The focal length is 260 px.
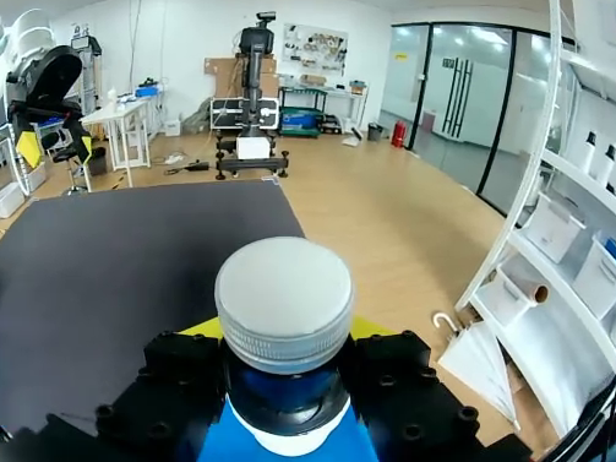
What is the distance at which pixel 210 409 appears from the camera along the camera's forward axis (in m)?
0.06

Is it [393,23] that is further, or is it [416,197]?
[393,23]

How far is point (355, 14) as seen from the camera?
3287 millimetres

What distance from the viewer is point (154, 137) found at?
3.12 metres

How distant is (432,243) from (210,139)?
3.00 metres

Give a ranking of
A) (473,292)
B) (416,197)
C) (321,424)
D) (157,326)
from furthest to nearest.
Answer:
(416,197), (473,292), (157,326), (321,424)

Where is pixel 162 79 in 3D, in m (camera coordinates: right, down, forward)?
(-2.192, -2.289, 2.965)

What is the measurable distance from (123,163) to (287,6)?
3.38 metres

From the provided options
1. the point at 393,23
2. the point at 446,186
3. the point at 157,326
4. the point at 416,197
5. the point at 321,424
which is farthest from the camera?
the point at 393,23

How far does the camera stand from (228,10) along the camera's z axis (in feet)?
8.84

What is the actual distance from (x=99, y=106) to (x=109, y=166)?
1.67 m

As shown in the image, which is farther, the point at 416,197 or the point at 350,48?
the point at 350,48

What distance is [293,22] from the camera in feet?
10.34

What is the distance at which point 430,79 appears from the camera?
322.9 centimetres

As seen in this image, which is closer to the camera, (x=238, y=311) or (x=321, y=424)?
(x=238, y=311)

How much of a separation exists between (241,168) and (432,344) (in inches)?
80.90

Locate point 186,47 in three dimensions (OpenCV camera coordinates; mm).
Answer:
(-1790, -2734, 2826)

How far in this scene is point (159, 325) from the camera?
256mm

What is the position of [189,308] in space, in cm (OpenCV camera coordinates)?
(-14.5, 9.6, 28.6)

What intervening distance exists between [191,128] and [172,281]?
12.417 feet

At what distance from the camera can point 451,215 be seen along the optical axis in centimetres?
226.4

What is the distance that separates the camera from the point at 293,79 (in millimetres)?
3704

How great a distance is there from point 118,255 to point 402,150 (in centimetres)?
412.6
